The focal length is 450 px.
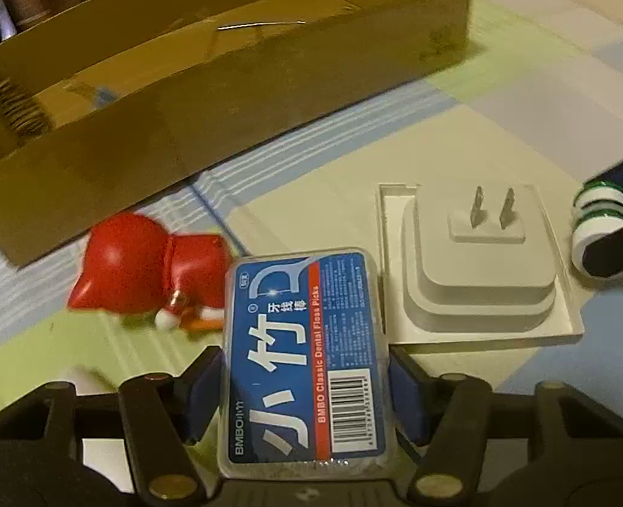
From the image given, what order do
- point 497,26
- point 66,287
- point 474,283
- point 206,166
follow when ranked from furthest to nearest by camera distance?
point 497,26
point 206,166
point 66,287
point 474,283

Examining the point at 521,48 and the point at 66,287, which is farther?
the point at 521,48

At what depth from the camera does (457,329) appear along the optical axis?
0.559 feet

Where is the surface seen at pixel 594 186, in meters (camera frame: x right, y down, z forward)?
(0.126, -0.029, 0.173)

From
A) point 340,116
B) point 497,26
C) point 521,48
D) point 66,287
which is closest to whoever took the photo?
point 66,287

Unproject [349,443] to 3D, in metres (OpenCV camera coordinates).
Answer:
(0.011, 0.054, 0.122)

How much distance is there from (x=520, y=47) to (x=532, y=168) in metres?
0.159

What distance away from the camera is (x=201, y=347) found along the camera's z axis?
7.29 inches

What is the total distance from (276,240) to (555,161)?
169 mm

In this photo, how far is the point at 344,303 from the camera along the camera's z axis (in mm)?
149

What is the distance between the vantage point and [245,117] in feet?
0.779

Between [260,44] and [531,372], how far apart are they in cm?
19.5

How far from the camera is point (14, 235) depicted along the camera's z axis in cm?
19.9

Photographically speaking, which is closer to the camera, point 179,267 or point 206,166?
point 179,267

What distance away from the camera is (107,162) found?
0.207m

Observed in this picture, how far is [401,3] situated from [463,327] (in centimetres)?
19.0

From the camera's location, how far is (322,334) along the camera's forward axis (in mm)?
143

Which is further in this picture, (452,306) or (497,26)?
(497,26)

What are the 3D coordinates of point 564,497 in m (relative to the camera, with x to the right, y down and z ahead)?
(0.037, 0.036, 0.053)

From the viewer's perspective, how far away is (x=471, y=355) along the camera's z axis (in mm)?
172

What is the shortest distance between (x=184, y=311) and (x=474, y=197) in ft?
0.401

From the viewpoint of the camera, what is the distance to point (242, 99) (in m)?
0.227

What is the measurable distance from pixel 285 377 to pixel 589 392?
4.91 inches
